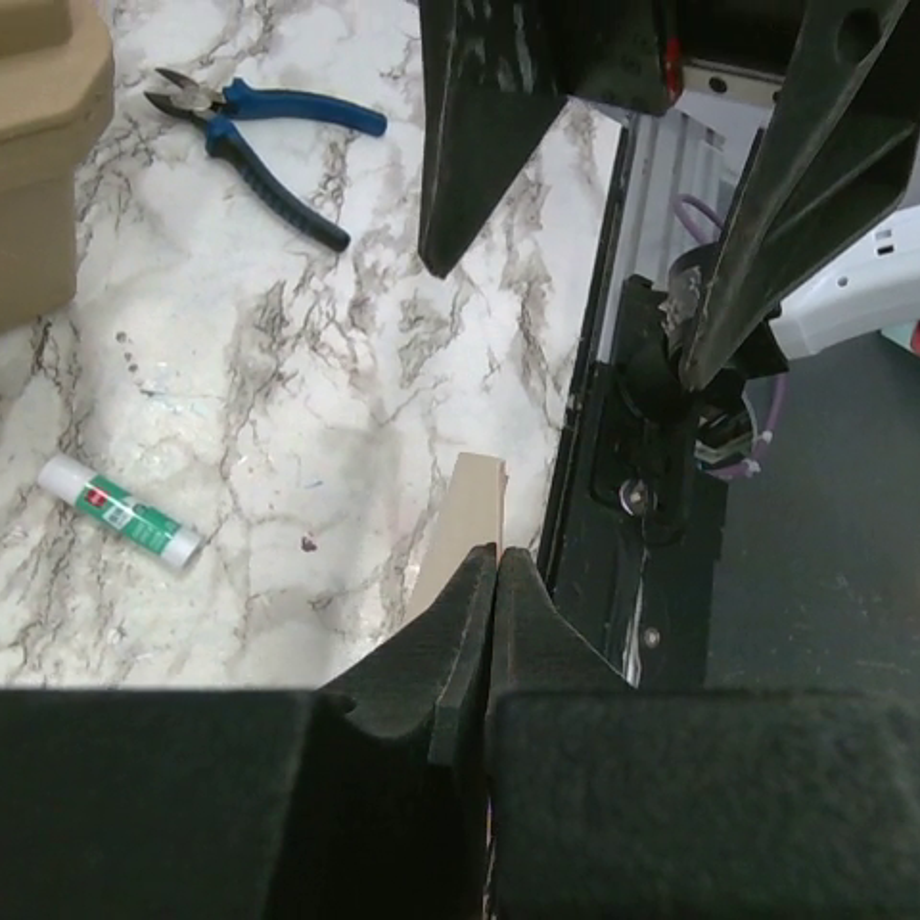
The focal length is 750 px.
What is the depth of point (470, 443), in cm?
49.8
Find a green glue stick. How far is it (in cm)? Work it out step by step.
Pixel: (75, 483)
Edges: (44, 465), (194, 555)
Size in pixels = √((194 − 44)² + (555 − 465)²) = 175 px
True size ≈ 8.3 cm
Depth = focal length × true size / size in pixels = 750 × 8.3 / 175 = 35.6 cm
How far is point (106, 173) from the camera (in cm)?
44.6
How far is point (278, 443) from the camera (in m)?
0.440
